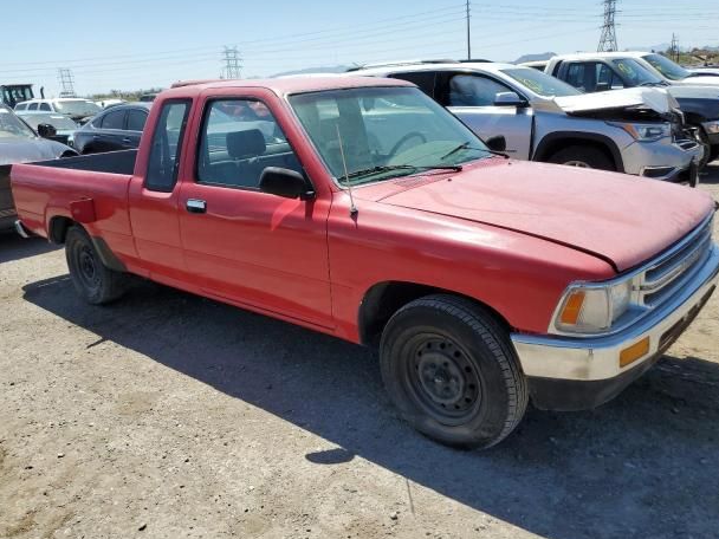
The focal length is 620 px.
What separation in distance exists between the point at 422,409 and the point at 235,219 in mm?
1593

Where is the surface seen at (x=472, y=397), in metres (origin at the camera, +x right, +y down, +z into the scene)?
(0.56, 0.63, 3.08)

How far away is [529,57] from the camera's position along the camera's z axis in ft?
76.6

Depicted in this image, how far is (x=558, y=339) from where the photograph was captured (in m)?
2.65

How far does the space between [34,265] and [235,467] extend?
5.36m

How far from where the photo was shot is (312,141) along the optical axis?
3576 millimetres

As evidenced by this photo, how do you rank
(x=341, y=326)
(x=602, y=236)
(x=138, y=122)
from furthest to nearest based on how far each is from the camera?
1. (x=138, y=122)
2. (x=341, y=326)
3. (x=602, y=236)

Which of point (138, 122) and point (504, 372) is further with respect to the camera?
point (138, 122)

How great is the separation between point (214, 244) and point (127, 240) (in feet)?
3.96

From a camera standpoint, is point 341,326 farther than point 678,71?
No

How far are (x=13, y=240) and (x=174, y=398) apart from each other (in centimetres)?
623

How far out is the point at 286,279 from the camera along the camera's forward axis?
144 inches

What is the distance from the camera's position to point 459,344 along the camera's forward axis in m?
2.95

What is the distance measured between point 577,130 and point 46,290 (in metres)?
6.11

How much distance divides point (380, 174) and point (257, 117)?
0.88m

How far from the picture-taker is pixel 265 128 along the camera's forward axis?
3.84 metres

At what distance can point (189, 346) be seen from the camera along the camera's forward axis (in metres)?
4.69

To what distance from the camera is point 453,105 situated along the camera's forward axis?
8365 millimetres

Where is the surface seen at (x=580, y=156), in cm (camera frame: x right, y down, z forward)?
(264, -135, 748)

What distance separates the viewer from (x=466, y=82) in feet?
27.3

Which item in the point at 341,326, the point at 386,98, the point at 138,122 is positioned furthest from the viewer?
the point at 138,122

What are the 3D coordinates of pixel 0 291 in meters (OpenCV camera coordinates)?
(-3.70, 0.23, 6.43)

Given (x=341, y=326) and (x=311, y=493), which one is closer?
(x=311, y=493)
